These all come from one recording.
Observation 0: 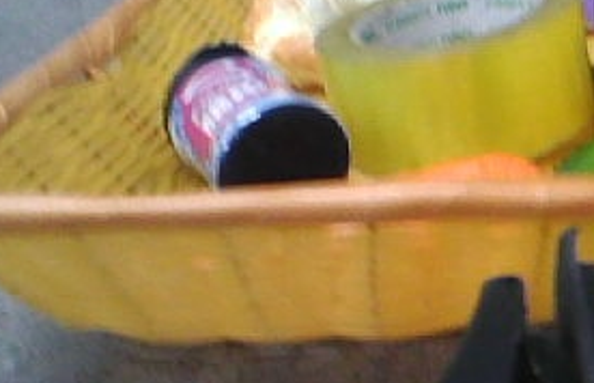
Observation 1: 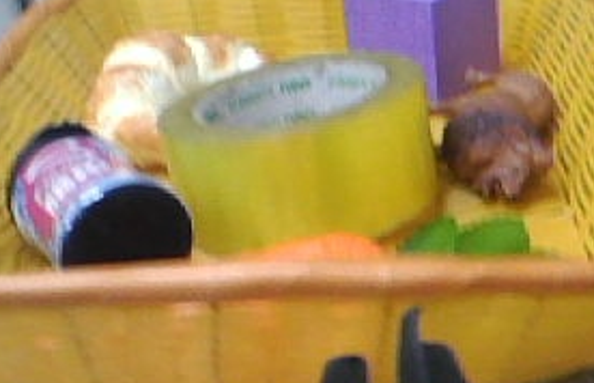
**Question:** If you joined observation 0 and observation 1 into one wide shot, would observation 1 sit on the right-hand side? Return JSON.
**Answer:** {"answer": "yes"}

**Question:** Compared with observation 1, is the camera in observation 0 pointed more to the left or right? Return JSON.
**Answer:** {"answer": "left"}

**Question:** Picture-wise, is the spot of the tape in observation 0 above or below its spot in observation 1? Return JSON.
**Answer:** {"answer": "above"}

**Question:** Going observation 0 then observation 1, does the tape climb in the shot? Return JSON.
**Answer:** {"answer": "no"}

